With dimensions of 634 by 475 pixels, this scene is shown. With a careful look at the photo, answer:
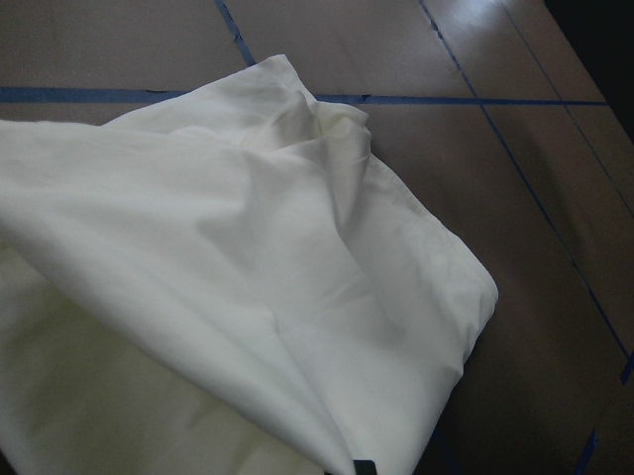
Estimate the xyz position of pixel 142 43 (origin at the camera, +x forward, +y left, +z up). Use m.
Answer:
(0.312, 0.119, 0.134)

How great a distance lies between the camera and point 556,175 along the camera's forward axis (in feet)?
2.346

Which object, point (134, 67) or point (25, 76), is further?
point (134, 67)

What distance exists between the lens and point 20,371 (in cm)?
18.8

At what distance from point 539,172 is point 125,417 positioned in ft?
2.135

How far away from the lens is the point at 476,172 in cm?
54.7

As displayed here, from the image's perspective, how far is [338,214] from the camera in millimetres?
331

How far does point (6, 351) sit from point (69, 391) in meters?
0.030

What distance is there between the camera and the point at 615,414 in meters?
0.491

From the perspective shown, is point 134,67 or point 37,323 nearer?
point 37,323

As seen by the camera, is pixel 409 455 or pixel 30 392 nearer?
pixel 30 392

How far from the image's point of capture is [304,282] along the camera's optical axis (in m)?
0.275

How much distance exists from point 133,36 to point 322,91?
16.8 cm

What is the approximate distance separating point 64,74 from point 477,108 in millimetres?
534

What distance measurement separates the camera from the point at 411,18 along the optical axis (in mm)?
634

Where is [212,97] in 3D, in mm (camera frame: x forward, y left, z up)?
(315, 72, 98)

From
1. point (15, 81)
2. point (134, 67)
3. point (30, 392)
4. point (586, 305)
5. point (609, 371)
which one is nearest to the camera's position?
point (30, 392)

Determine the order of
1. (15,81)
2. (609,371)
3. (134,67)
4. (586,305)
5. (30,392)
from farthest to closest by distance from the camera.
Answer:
(586,305) > (609,371) > (134,67) > (15,81) > (30,392)

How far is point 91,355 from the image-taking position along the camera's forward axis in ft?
0.669

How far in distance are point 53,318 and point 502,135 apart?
614mm

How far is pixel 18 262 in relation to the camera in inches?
7.77

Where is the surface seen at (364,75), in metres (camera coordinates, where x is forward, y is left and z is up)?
(0.482, -0.049, 0.172)

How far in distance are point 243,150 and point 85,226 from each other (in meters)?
0.118
